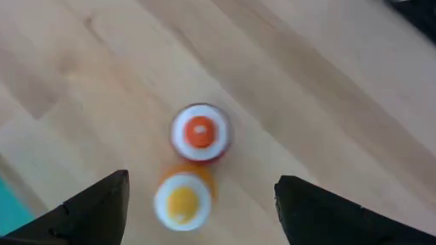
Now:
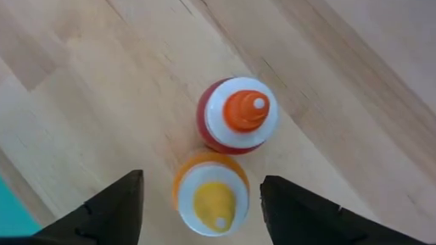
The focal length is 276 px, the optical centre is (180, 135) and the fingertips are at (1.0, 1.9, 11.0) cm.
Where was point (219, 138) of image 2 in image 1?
[184, 153]
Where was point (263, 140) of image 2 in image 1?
[219, 152]
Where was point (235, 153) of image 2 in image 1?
[201, 163]
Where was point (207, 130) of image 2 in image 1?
[175, 147]
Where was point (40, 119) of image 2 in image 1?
[47, 143]
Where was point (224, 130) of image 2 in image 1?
[186, 147]
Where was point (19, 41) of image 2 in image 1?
[26, 78]
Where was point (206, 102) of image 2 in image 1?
[174, 125]
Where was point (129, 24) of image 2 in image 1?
[118, 56]
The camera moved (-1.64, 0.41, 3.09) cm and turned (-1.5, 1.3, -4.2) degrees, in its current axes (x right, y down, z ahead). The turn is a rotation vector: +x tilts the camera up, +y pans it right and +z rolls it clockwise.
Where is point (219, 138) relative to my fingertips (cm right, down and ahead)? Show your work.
Same point in image 1: (184, 153)
Lens distortion: small
With the camera's turn undone = (184, 153) rotated by (1.5, -1.3, 4.2) degrees = (177, 146)
Shift in x = 177 − 219 = -42 px
Pixels from centre = 177 − 180 = -3 px
Depth = (focal length × move right − pixels from centre × move ahead) / shift = (276 × (-1.64) − (-3) × 3.09) / (-42) = (-452.64 − (-9.27)) / (-42) = -443.37 / (-42) = 10.6 cm
Right of the camera = (x − centre x) × depth / focal length = (219 − 180) × 10.6 / 276 = 1.5 cm
Down from the camera = (y − centre y) × depth / focal length = (138 − 135) × 10.6 / 276 = 0.1 cm
Offset = (right, down, depth) − fingertips = (1.5, 0.1, 10.6) − (1.0, 1.9, 11.0) = (0.5, -1.8, -0.4) cm
Would closing now pinch that exact spot? no
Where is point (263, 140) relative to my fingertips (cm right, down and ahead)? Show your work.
Same point in image 1: (219, 152)
Lens distortion: small
With the camera's turn undone = (219, 152) rotated by (1.5, -1.3, 4.2) degrees = (212, 147)
Shift in x = 212 − 263 = -51 px
Pixels from centre = 212 − 180 = 32 px
Depth = (focal length × move right − pixels from centre × move ahead) / shift = (276 × (-1.64) − 32 × 3.09) / (-51) = (-452.64 − 98.88) / (-51) = -551.52 / (-51) = 10.8 cm
Right of the camera = (x − centre x) × depth / focal length = (263 − 180) × 10.8 / 276 = 3.2 cm
Down from the camera = (y − centre y) × depth / focal length = (140 − 135) × 10.8 / 276 = 0.2 cm
Offset = (right, down, depth) − fingertips = (3.2, 0.2, 10.8) − (1.0, 1.9, 11.0) = (2.2, -1.7, -0.2) cm
Would closing now pinch that exact spot? maybe
